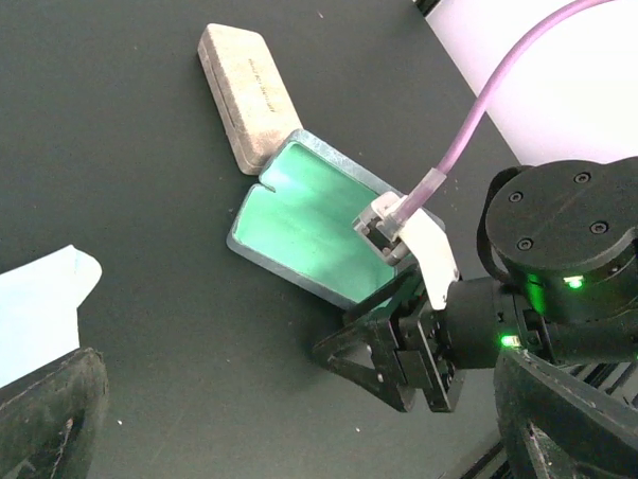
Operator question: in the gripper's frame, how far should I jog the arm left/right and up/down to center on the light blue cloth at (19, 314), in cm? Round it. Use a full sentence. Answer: Aligning the claw with the light blue cloth at (19, 314) in the gripper's own frame takes 17 cm left and 8 cm down.
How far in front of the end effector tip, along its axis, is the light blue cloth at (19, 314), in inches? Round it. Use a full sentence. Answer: To be level with the light blue cloth at (19, 314), the gripper must still advance 5 in.
